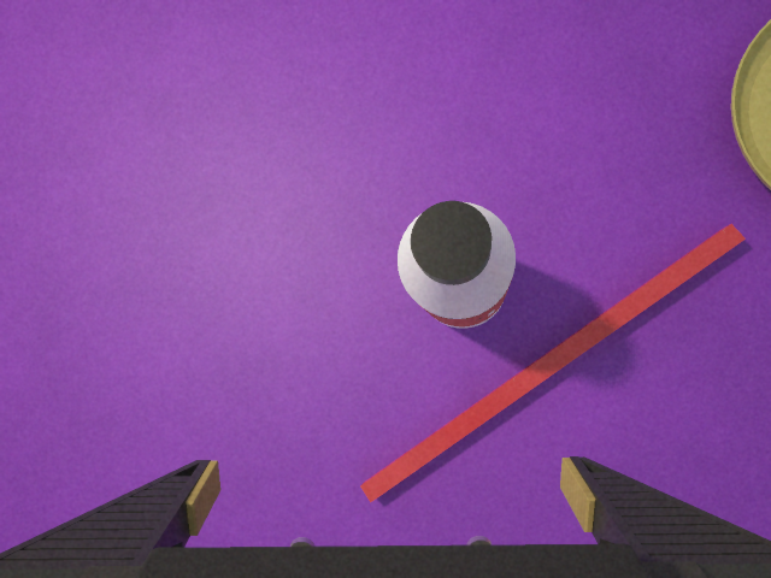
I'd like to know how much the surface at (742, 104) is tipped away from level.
About 27 degrees.
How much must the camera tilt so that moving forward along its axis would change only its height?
About 13 degrees.
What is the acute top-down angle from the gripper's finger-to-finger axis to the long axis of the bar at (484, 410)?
About 35 degrees.
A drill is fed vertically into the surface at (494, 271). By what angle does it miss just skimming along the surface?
About 29 degrees.
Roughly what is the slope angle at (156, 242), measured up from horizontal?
About 0 degrees.
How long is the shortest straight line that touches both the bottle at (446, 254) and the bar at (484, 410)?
About 3.4 cm.
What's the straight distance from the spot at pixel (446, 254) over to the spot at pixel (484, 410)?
About 12.4 cm.
